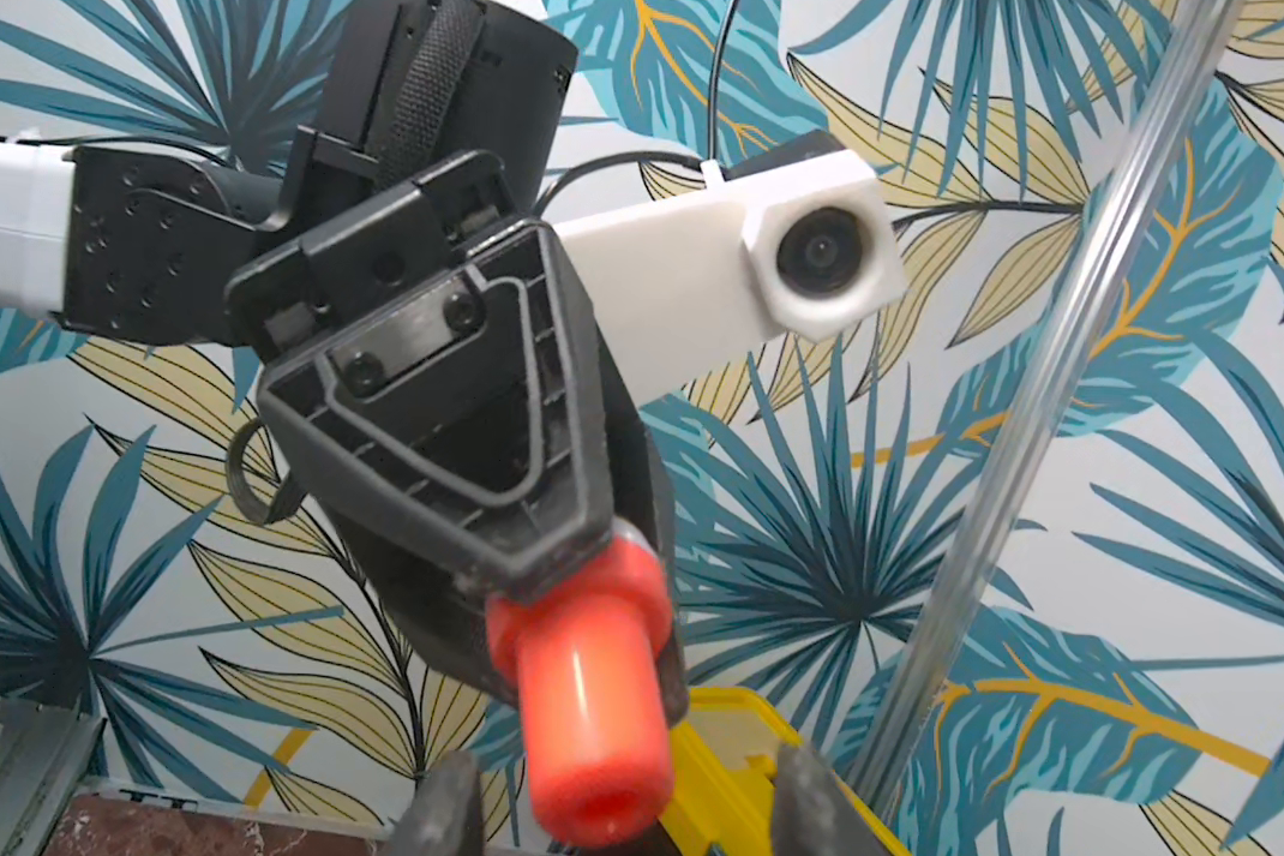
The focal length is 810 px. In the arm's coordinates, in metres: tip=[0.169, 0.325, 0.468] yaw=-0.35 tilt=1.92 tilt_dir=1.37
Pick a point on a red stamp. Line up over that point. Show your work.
Red stamp: pixel (587, 713)
Going straight down, the gripper lands at: (629, 786)
Offset right in the image ≈ -0.007 m
Offset up in the image ≈ 0.003 m
Image right, in the arm's axes = (cos(yaw), sin(yaw)) = (cos(-0.35), sin(-0.35)) = (0.939, -0.343)
Image up, in the arm's axes = (-sin(yaw), cos(yaw)) = (0.343, 0.939)
Move = offset right * image right + offset up * image up = -0.007 * (0.939, -0.343) + 0.003 * (0.343, 0.939) = (-0.006, 0.005) m
Goal = tip + move = (0.169, 0.325) + (-0.006, 0.005) = (0.163, 0.330) m
Distance to move = sqrt((-0.006)^2 + 0.005^2) = 0.008 m
Lined up before moving (within 0.02 m)? 0.008 < 0.02, so yes
